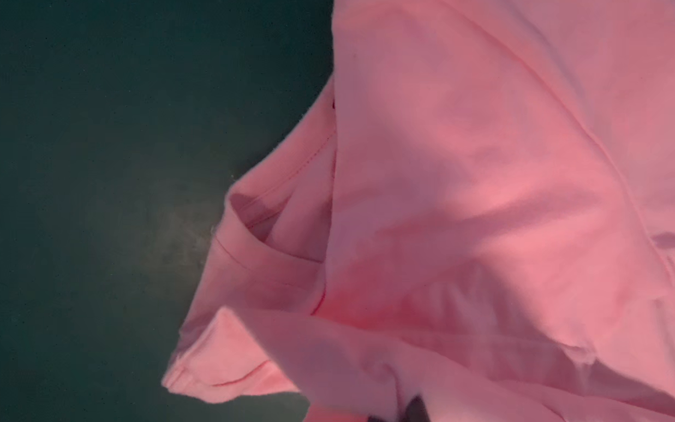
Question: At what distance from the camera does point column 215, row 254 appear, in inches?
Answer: 7.1 inches

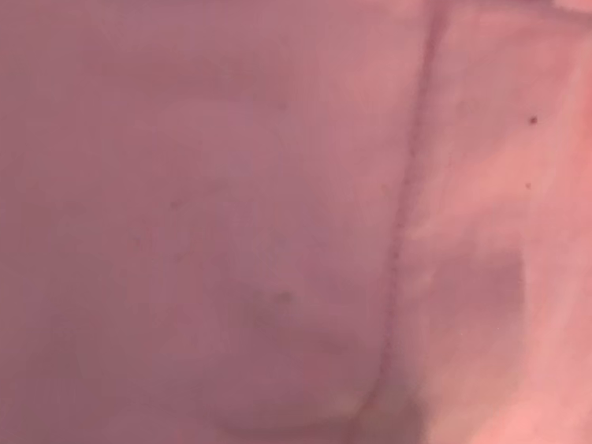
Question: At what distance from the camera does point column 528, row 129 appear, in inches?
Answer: 3.5 inches

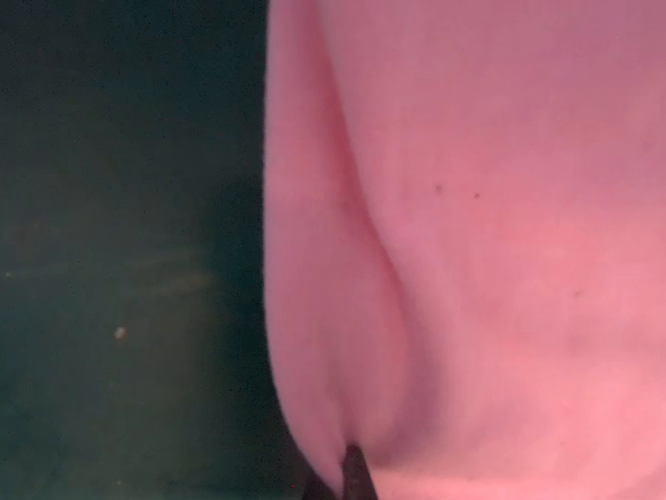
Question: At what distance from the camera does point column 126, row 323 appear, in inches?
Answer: 3.2 inches

